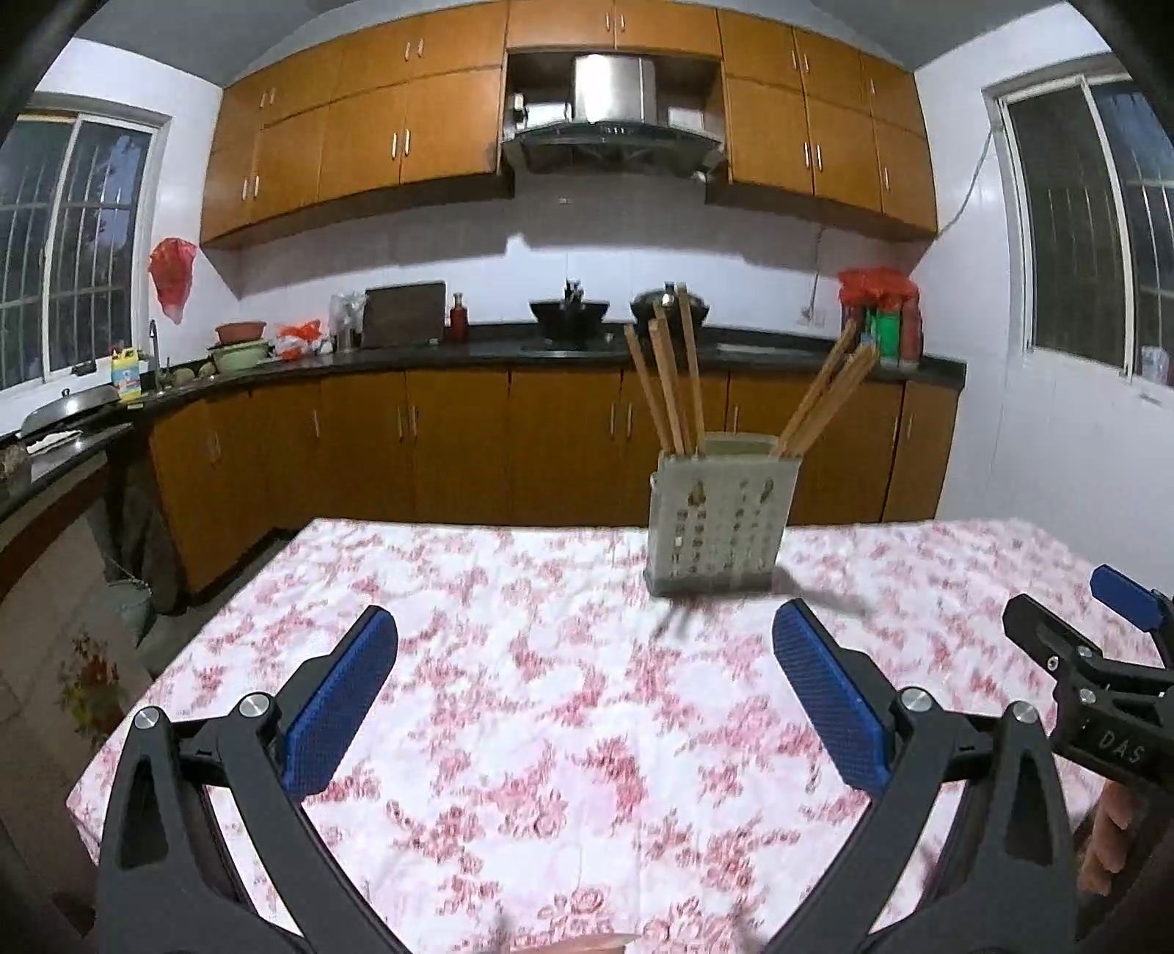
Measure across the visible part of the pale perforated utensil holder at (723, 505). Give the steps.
Actual size ≈ 15.7 cm
Edge pixels: (717, 591), (729, 434)
Apparent size = √((729 − 717)² + (591 − 434)²) = 157 px
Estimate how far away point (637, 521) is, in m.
1.71
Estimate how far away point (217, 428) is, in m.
1.33
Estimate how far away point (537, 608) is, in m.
0.41
